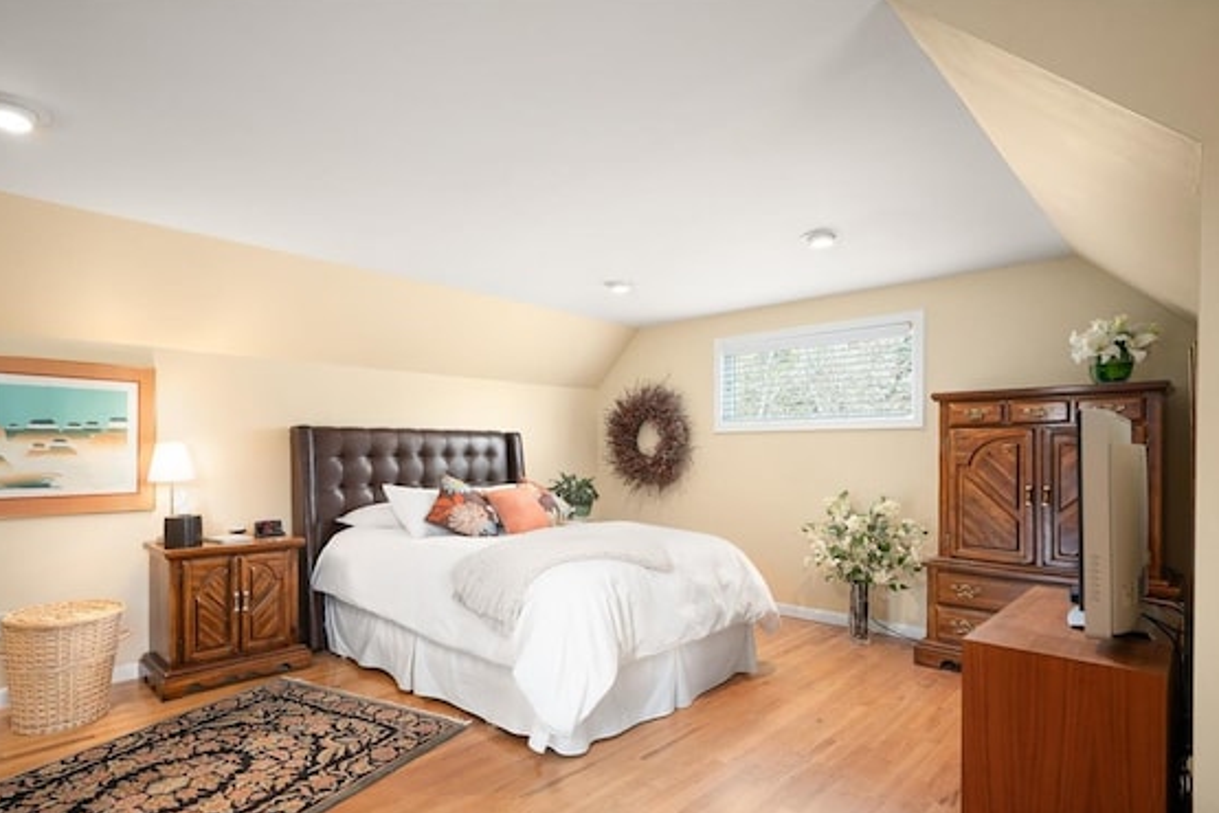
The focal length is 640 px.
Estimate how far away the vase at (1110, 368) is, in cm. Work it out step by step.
Opposite edges: (1091, 372), (1134, 368)
True size ≈ 22.1 cm
Size in the image = √((1134 - 1091)² + (372 - 368)²) = 43 px
Depth = focal length × true size / size in the image = 640 × 22.1 / 43 = 328.9 cm
